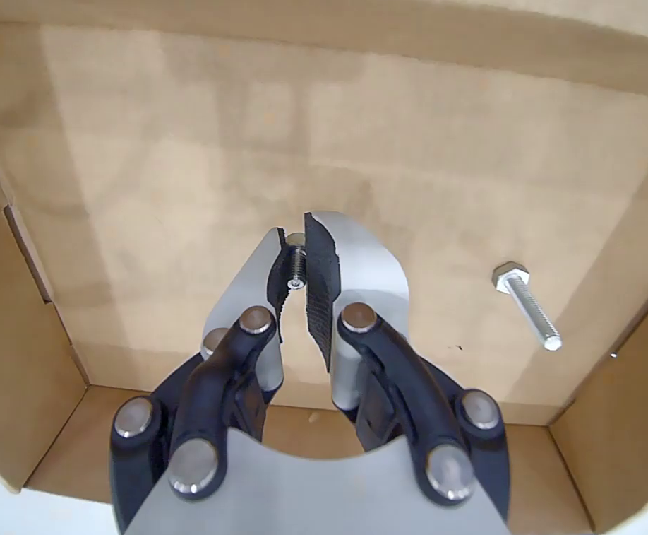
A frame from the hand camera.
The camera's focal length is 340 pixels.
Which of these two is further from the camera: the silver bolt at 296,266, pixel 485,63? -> the silver bolt at 296,266
